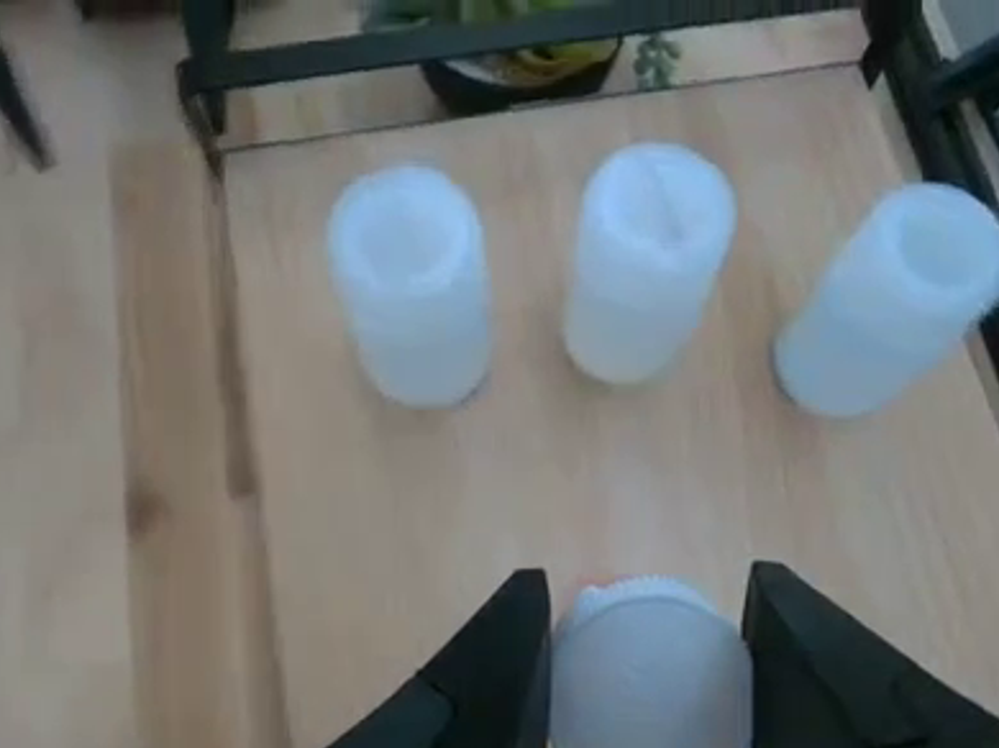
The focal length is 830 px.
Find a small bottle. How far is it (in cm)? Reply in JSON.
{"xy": [918, 280], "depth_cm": 17.3}
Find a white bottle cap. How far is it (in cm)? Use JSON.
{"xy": [649, 667], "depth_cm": 9.8}
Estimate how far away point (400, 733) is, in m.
0.06
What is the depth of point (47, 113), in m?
0.41
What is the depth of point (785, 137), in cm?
25.4
